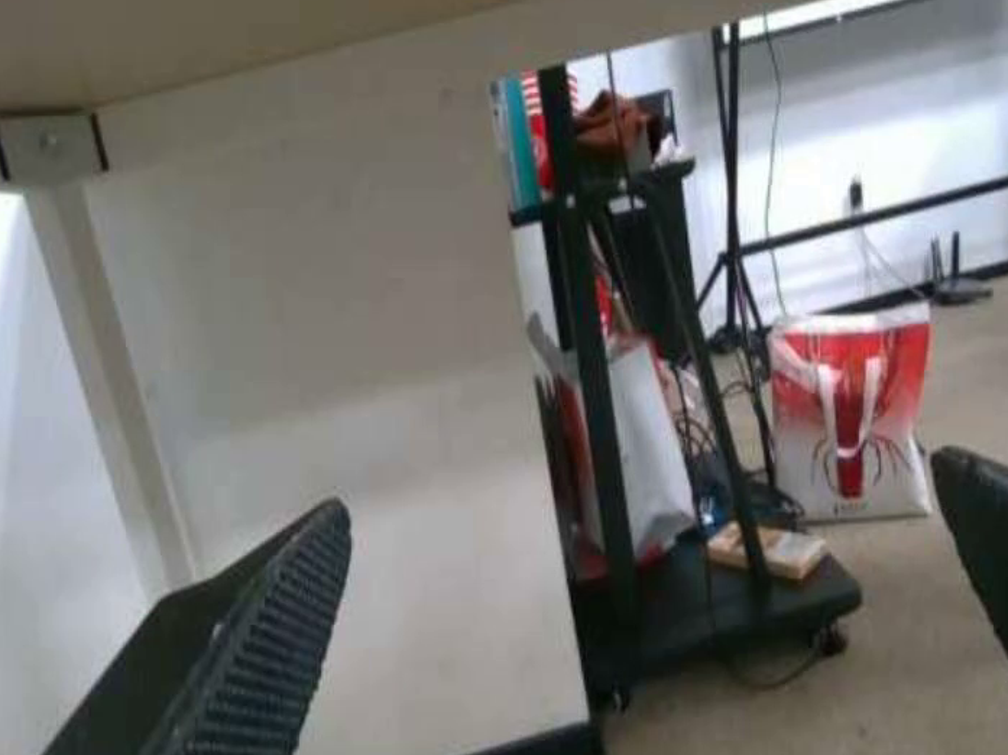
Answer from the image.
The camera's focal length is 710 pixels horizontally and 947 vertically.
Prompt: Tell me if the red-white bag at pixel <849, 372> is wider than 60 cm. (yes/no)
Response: no

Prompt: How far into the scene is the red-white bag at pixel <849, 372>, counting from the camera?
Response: roughly 134.4 cm

